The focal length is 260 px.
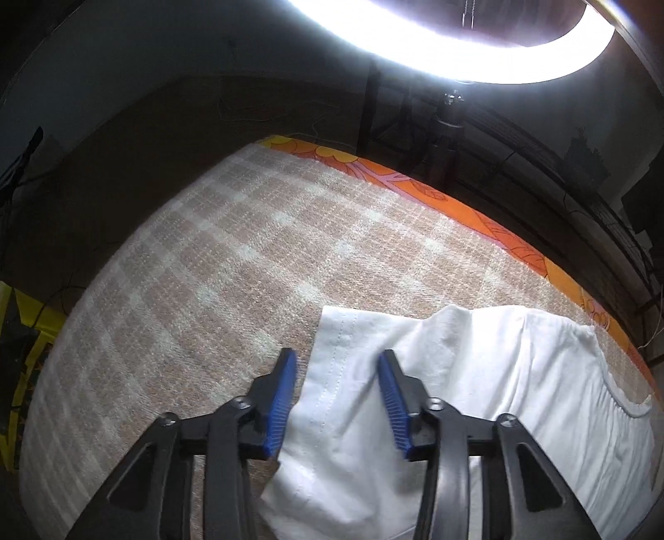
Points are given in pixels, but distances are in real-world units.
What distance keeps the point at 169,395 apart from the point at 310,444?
7.7cm

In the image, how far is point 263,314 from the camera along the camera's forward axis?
130mm

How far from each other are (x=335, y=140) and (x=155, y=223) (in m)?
0.701

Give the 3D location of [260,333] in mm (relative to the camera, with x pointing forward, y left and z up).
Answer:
(125, 37, -23)

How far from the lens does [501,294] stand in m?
0.138

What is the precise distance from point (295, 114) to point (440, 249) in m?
0.935

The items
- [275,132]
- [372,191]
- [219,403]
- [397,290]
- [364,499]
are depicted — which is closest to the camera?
[364,499]

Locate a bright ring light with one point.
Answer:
(456, 42)

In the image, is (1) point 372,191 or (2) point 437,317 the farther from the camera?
(1) point 372,191

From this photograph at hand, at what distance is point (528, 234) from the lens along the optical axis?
0.576 metres

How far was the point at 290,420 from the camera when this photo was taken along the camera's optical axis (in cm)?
10.4

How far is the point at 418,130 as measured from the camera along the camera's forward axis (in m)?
0.762

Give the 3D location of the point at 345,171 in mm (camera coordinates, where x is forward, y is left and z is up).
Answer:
(193, -10, 95)

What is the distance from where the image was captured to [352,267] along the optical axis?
145 millimetres

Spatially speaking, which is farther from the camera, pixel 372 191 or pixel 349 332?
pixel 372 191

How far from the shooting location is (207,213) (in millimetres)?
167

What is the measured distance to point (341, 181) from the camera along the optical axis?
0.601 ft

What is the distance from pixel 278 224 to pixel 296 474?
0.468 feet
